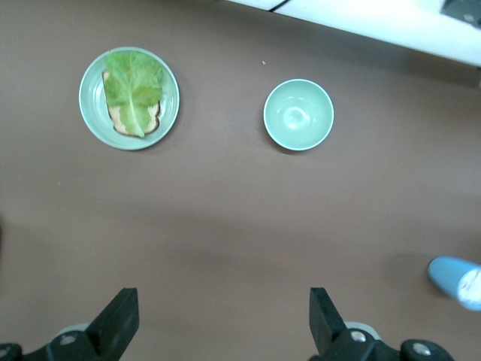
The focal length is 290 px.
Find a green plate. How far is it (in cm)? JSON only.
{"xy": [92, 103], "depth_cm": 58.5}
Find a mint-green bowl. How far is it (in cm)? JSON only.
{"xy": [297, 108], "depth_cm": 59.0}
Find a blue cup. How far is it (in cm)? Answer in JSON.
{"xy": [456, 276], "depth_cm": 55.8}
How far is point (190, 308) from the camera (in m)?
0.628
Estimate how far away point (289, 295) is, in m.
0.630
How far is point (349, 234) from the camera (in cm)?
62.3
